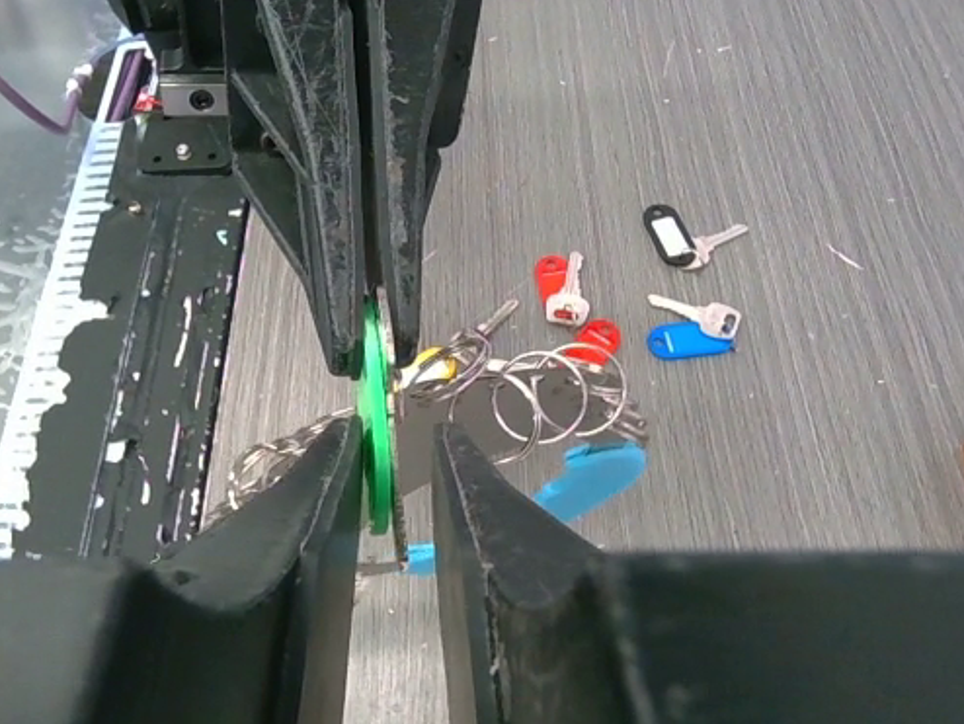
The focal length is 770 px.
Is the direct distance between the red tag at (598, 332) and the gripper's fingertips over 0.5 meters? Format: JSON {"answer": false}
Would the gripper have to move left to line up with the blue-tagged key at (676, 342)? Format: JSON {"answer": false}
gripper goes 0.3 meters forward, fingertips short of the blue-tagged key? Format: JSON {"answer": false}
